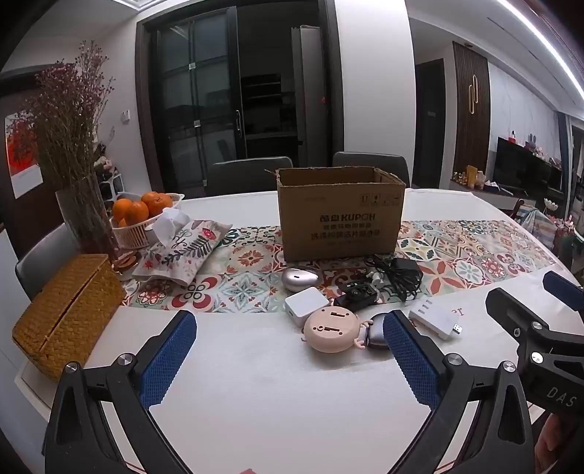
From where the picture was taken, pixel (315, 204) is about 369 millimetres away.
From where the picture was taken, pixel (437, 154) is about 2649 millimetres away.
From where the picture was taken, pixel (408, 283) is about 330 millimetres away.
